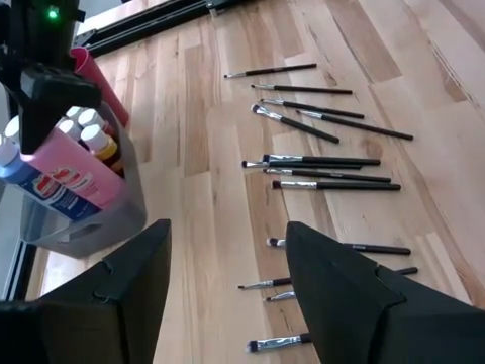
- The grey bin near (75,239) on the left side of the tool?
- Yep
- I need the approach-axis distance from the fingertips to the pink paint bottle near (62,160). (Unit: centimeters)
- Still 23.4 centimeters.
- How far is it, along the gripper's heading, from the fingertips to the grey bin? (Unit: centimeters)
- About 24.8 centimeters.
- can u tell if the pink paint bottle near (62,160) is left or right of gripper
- Left.
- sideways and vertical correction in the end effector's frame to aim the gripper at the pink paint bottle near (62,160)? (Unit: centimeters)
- Move the gripper 15.6 centimeters left and 3.7 centimeters down.
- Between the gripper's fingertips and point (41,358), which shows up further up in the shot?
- In the shot, the gripper's fingertips appear further up.
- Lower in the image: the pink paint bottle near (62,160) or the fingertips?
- The fingertips are lower in the image.
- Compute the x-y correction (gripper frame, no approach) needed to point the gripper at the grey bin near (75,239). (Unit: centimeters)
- To center the grey bin near (75,239) on the tool axis, the gripper moves 16.0 centimeters left and 13.9 centimeters down.
